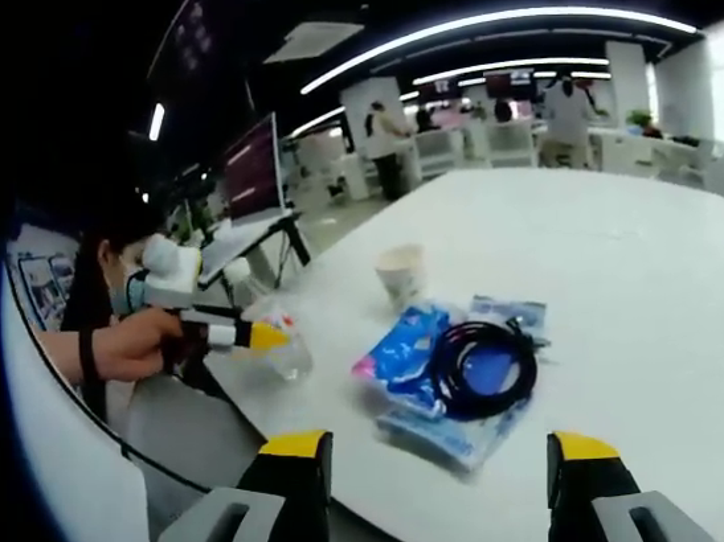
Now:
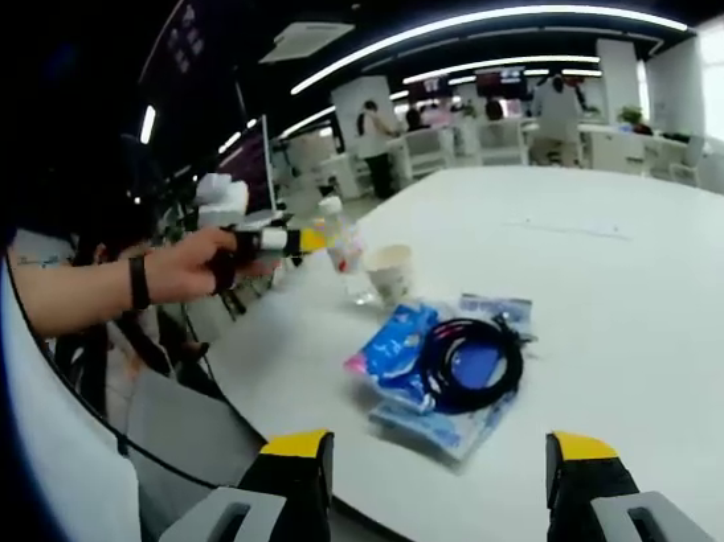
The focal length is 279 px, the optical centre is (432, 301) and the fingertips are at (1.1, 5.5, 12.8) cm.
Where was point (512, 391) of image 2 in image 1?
[525, 397]
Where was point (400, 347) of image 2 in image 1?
[410, 350]
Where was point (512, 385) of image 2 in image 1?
[525, 391]
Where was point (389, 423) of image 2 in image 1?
[398, 430]
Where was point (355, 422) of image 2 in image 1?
[363, 428]
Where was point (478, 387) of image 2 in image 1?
[490, 394]
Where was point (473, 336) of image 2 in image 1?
[485, 340]
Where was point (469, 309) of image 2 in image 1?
[481, 312]
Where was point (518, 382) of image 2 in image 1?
[531, 389]
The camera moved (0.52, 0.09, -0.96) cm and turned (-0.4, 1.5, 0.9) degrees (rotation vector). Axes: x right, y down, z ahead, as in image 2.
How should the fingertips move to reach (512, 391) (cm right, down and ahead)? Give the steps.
Same point in image 1: (525, 397)
Lens distortion: small
Without the rotation = (525, 397) rotated by (0.4, -1.5, -0.9) degrees = (518, 393)
Disparity in x = 518 - 512 = 6 px, too small to triangulate
Depth by eye ≈ 26.6 cm
Right of the camera ≈ 8.2 cm
Down from the camera ≈ 9.2 cm
From the fingertips = (right, down, depth) - fingertips = (8.2, 9.2, 26.6) - (1.1, 5.5, 12.8) = (7.1, 3.7, 13.8) cm
Between the fingers? no
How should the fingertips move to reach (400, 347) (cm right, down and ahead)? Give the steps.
Same point in image 1: (410, 350)
Lens distortion: small
Without the rotation = (410, 350) rotated by (0.4, -1.5, -0.9) degrees = (403, 349)
Disparity in x = 403 - 400 = 3 px, too small to triangulate
Depth by eye ≈ 32.7 cm
Right of the camera = (x - centre x) · depth / focal length = (400 - 432) · 32.7 / 279 = -3.8 cm
Down from the camera = (y - centre y) · depth / focal length = (347 - 301) · 32.7 / 279 = 5.4 cm
From the fingertips = (right, down, depth) - fingertips = (-3.8, 5.4, 32.7) - (1.1, 5.5, 12.8) = (-4.9, -0.1, 19.9) cm
Between the fingers? no
